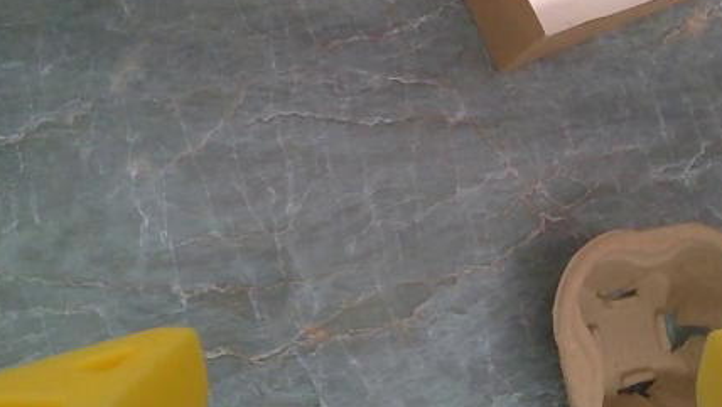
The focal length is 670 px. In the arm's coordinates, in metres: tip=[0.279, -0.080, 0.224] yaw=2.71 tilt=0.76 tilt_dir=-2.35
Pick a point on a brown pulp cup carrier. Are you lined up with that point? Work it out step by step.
Brown pulp cup carrier: pixel (631, 287)
Going straight down, the gripper lands at: (307, 311)
Offset right in the picture ~ 0.160 m
Offset up in the picture ~ 0.009 m
Picture right, in the arm's axes = (cos(yaw), sin(yaw)) = (cos(2.71), sin(2.71)) = (-0.908, 0.418)
Picture up, in the arm's axes = (-sin(yaw), cos(yaw)) = (-0.418, -0.908)
Move = offset right * picture right + offset up * picture up = 0.160 * (-0.908, 0.418) + 0.009 * (-0.418, -0.908) = (-0.149, 0.059) m
New position = tip + move = (0.279, -0.080) + (-0.149, 0.059) = (0.130, -0.021) m
Distance to move = sqrt((-0.149)**2 + 0.059**2) = 0.160 m
Lined up (within 0.02 m)? 0.160 >= 0.02, so no
